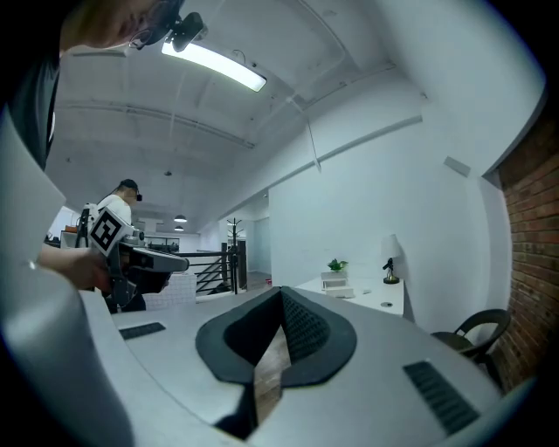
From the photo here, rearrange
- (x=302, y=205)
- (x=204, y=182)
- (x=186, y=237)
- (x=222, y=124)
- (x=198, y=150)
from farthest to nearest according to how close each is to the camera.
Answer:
1. (x=186, y=237)
2. (x=204, y=182)
3. (x=198, y=150)
4. (x=222, y=124)
5. (x=302, y=205)

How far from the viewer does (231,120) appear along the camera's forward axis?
84.30 inches

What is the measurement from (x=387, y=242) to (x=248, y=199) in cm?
262.5

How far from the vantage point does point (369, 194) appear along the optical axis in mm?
1126

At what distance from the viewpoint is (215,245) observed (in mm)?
4728

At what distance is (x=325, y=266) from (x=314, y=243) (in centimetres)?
30.2

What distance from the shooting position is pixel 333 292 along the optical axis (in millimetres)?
744

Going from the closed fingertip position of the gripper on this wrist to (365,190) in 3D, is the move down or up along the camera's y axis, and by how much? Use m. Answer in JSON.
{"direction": "up", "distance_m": 0.365}

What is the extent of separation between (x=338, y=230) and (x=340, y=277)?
0.531 meters

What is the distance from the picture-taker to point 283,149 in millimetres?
2065

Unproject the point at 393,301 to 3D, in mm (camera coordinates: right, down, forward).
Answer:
(623, 440, 530)

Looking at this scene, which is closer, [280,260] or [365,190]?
[365,190]

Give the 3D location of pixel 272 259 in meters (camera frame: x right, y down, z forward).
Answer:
(-0.146, 0.614, 2.108)

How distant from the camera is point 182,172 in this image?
140.62 inches

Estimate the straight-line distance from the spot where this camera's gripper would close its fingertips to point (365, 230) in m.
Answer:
1.304

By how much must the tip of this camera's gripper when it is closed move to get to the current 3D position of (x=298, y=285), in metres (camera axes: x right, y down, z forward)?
(0.238, 0.786, 1.549)

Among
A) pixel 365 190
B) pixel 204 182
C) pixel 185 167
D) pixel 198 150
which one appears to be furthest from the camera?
pixel 204 182

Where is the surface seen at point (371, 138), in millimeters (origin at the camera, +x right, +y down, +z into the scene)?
(960, -891, 1093)

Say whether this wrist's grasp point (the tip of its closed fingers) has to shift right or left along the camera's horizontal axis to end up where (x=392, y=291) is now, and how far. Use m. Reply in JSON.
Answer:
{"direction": "right", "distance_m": 0.754}

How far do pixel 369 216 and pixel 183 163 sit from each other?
15.212ft

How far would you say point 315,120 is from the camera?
5.211 ft

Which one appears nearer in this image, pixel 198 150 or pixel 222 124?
pixel 222 124

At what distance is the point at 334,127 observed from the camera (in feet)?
4.501

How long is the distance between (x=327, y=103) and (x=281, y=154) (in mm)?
1064

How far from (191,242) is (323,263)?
5.997m

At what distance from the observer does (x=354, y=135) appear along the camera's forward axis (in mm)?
1186

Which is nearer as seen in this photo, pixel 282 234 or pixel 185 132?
pixel 282 234
